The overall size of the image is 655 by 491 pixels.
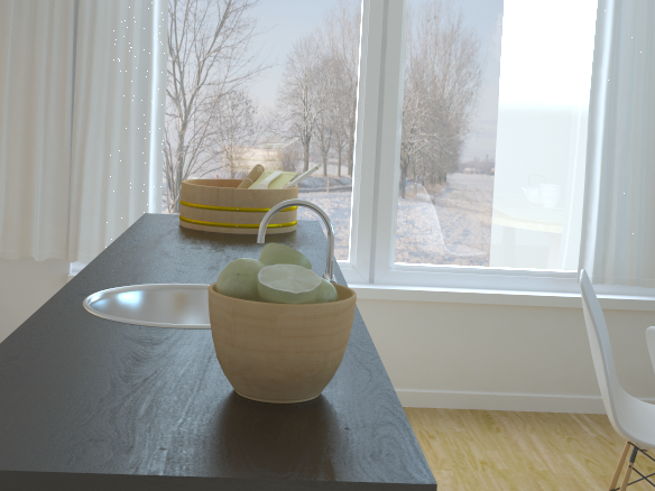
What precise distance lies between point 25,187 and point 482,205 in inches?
81.4

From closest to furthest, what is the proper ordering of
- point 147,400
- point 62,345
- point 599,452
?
point 147,400
point 62,345
point 599,452

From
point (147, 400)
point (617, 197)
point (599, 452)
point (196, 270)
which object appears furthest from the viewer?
point (617, 197)

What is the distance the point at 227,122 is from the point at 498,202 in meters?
1.31

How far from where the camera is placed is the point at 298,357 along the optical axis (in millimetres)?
1310

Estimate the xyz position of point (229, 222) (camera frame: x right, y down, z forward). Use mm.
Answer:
(-298, -70, 3016)

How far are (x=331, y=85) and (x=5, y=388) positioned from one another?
3326 mm

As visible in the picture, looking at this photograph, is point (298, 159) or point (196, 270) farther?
point (298, 159)

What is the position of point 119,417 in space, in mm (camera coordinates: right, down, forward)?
(-258, 211, 1255)

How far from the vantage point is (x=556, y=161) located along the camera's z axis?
15.2ft

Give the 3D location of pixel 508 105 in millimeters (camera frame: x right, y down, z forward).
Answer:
(840, -647, 4574)

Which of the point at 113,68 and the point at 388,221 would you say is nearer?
the point at 113,68

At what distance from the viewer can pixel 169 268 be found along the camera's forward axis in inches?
92.3

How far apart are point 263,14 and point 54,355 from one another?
3170mm

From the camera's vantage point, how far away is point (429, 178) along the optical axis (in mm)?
4603

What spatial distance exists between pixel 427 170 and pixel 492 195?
1.07 feet

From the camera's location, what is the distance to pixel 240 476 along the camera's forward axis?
1.08 m

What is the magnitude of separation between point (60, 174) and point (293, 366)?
325 cm

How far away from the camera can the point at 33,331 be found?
1667 mm

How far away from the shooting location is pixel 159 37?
14.2ft

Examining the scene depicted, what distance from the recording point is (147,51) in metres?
4.28

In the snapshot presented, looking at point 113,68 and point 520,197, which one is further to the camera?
point 520,197

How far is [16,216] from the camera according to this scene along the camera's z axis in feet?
14.2
